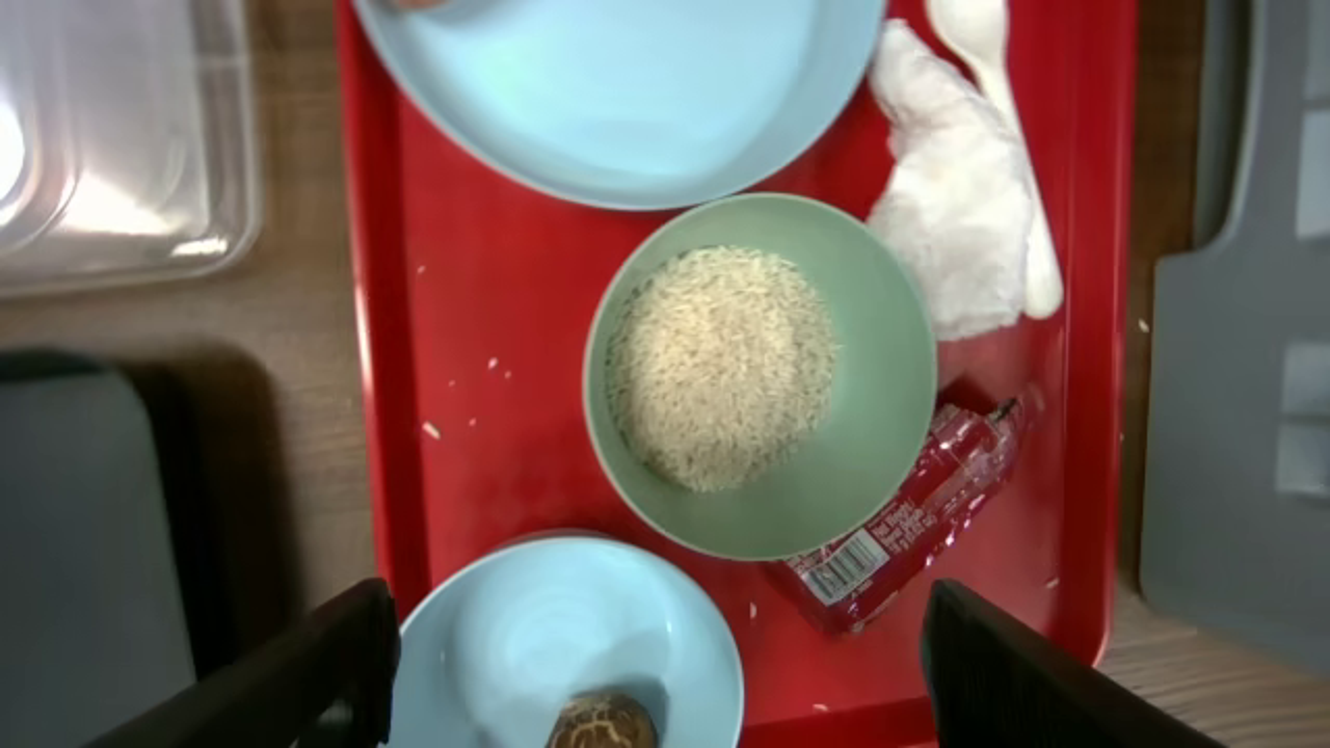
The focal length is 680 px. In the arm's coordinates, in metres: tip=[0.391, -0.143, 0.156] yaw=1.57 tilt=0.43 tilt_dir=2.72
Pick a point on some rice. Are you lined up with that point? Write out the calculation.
Rice: at (722, 341)
Spot straight below the gripper: (591, 458)
Gap right in the image ≈ 0.049 m
Gap up in the image ≈ 0.037 m
Image right, in the arm's axes = (cos(yaw), sin(yaw)) = (cos(1.57), sin(1.57)) = (0.001, 1.000)
Image up, in the arm's axes = (-sin(yaw), cos(yaw)) = (-1.000, 0.001)
Move = gap right × image right + gap up × image up = 0.049 × (0.001, 1.000) + 0.037 × (-1.000, 0.001) = (-0.037, 0.049) m
Goal = tip + move = (0.391, -0.143) + (-0.037, 0.049) = (0.354, -0.094) m
Length of the move = √((-0.037)² + 0.049²) = 0.061 m
Lined up (within 0.02 m)? 0.061 ≥ 0.02, so no
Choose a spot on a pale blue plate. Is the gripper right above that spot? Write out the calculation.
Pale blue plate: at (639, 104)
Spot straight below the gripper: (591, 458)
Gap right in the image ≈ 0.020 m
Gap up in the image ≈ 0.123 m
Image right, in the arm's axes = (cos(yaw), sin(yaw)) = (cos(1.57), sin(1.57)) = (0.001, 1.000)
Image up, in the arm's axes = (-sin(yaw), cos(yaw)) = (-1.000, 0.001)
Move = gap right × image right + gap up × image up = 0.020 × (0.001, 1.000) + 0.123 × (-1.000, 0.001) = (-0.123, 0.020) m
Goal = tip + move = (0.391, -0.143) + (-0.123, 0.020) = (0.268, -0.123) m
Length of the move = √((-0.123)² + 0.020²) = 0.125 m
Lined up (within 0.02 m)? 0.125 ≥ 0.02, so no
